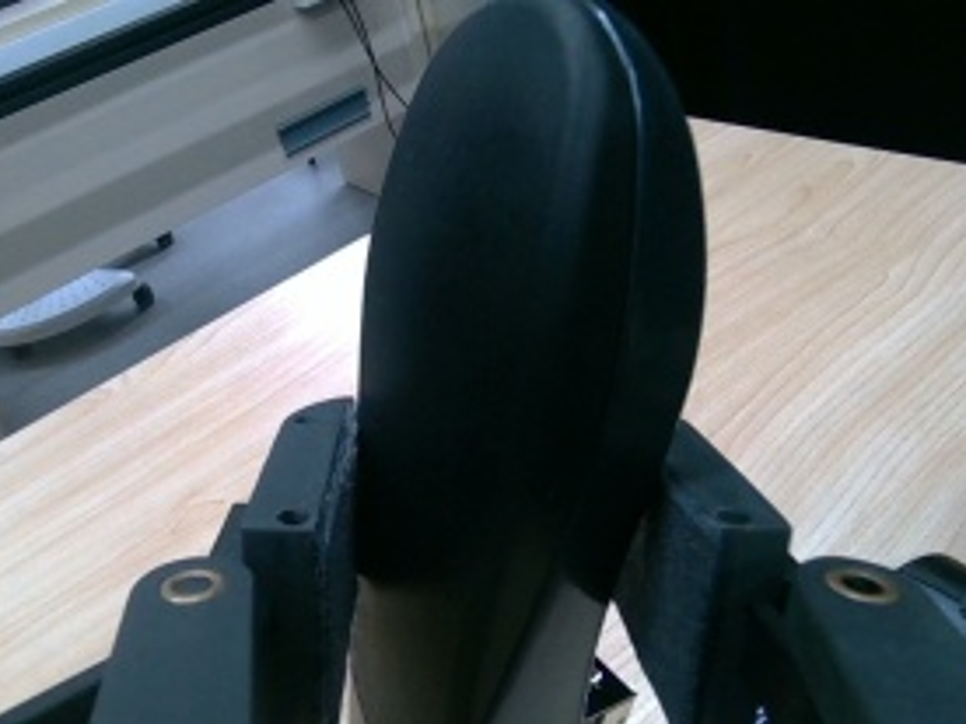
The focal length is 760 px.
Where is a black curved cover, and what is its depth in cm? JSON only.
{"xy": [537, 257], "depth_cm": 7.1}
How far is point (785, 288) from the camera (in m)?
0.426
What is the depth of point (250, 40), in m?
1.454
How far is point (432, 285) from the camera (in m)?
0.082
